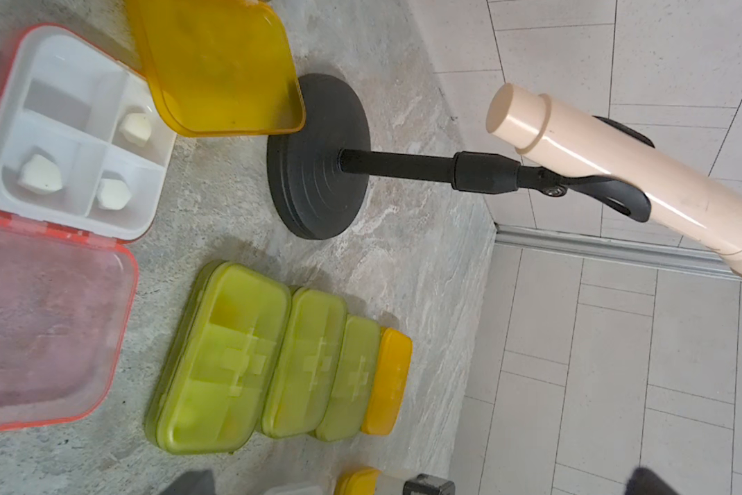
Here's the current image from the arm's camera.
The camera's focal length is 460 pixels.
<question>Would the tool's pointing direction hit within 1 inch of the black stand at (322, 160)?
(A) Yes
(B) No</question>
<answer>B</answer>
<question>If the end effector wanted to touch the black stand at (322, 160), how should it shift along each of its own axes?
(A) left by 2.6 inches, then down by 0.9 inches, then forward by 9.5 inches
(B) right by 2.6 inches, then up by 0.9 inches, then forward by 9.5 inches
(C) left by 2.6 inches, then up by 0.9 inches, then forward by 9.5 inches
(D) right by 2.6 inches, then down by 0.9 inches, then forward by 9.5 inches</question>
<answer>A</answer>
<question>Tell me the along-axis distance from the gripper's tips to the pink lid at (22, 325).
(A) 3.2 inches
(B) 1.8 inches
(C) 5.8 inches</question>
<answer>A</answer>
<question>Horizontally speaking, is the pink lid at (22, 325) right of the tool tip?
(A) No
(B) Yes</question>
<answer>A</answer>
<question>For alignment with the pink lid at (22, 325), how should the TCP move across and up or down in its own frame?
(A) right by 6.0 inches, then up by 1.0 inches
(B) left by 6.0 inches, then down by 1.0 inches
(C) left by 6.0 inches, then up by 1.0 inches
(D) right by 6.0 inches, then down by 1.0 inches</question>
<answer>B</answer>
